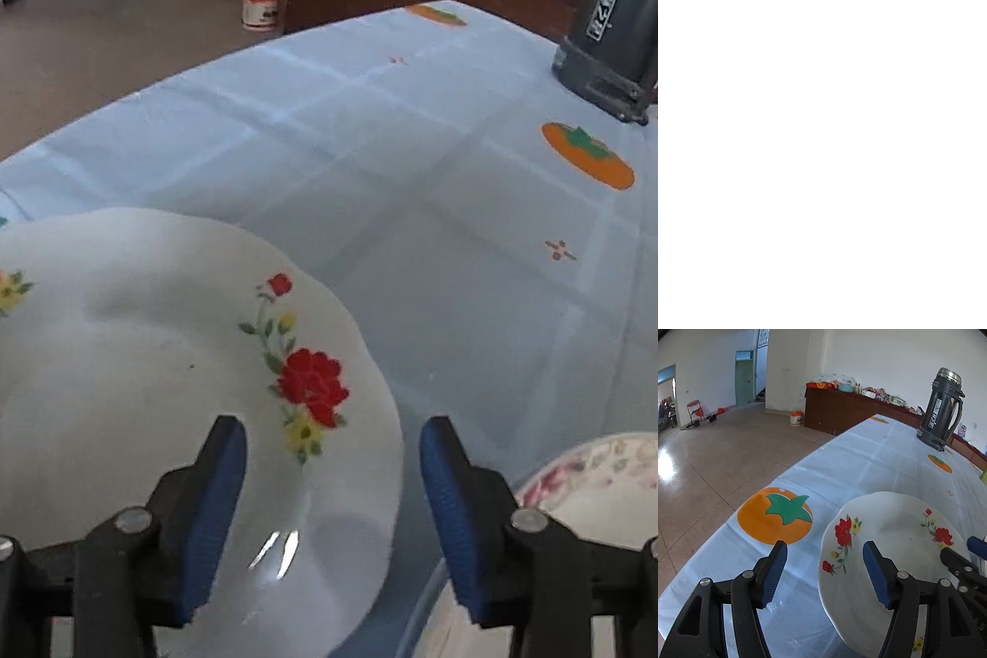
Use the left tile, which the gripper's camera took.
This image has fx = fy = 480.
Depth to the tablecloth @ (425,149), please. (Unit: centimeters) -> Roughly 28.0 cm.
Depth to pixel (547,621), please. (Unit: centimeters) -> Roughly 5.2 cm.
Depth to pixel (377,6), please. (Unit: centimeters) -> Roughly 200.2 cm.
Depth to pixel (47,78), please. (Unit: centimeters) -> Roughly 190.8 cm.
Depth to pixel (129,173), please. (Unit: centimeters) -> Roughly 22.6 cm.
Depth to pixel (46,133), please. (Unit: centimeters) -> Roughly 161.2 cm.
